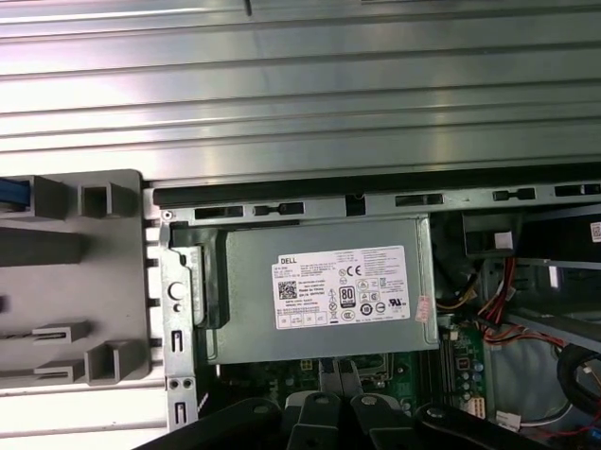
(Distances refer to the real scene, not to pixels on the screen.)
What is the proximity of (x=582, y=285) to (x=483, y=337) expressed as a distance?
0.118m

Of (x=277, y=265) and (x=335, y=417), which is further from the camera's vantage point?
(x=277, y=265)

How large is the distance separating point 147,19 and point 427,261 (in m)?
0.371

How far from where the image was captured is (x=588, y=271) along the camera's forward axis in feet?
1.168

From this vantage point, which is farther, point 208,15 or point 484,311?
point 208,15

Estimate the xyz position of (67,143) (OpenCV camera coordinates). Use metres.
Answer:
(-0.238, -0.084, 0.380)

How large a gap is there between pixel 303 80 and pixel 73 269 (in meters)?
0.298

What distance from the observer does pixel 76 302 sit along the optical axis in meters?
0.364

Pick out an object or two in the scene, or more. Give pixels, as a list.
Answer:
- loose cables (491,306)

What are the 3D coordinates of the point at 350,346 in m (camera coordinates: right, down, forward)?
(0.029, 0.070, 0.214)

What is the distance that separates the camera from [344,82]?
383 mm

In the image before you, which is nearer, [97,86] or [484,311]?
[484,311]

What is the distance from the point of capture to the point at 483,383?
0.348 meters

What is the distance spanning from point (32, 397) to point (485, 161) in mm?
510

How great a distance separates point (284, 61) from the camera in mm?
384

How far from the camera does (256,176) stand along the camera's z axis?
377 mm

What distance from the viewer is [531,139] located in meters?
0.379

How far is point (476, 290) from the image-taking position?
359mm
